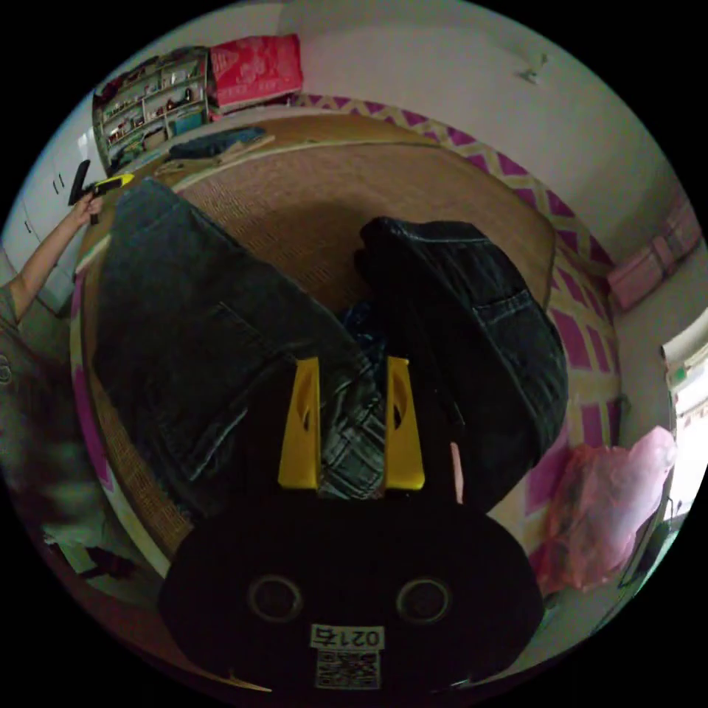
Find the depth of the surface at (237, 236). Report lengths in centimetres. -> ~31.5 centimetres
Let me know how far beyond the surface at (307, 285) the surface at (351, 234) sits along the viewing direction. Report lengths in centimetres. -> ~5.8 centimetres
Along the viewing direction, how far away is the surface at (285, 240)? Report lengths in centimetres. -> ~32.7 centimetres
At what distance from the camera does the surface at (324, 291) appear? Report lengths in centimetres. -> ~30.3 centimetres
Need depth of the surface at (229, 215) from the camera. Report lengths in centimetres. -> ~33.3 centimetres
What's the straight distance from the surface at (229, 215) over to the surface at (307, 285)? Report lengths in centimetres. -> ~27.5 centimetres
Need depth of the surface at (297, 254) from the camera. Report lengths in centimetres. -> ~31.9 centimetres
